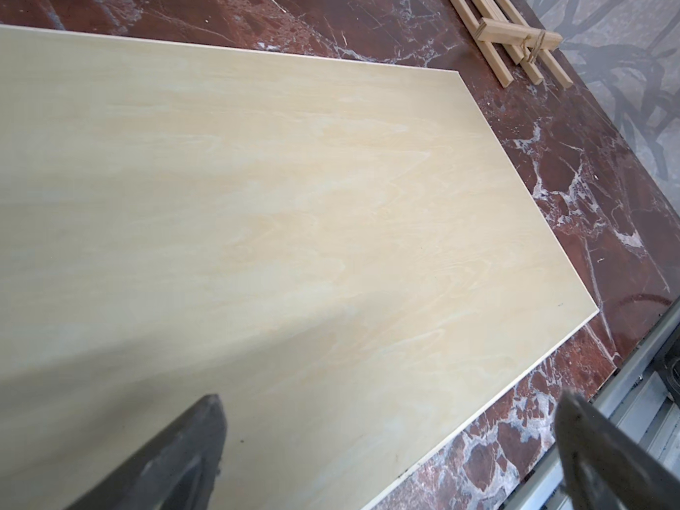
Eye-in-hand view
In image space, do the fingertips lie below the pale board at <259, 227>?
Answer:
Yes.
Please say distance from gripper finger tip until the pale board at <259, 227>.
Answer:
Approx. 14.3 centimeters.
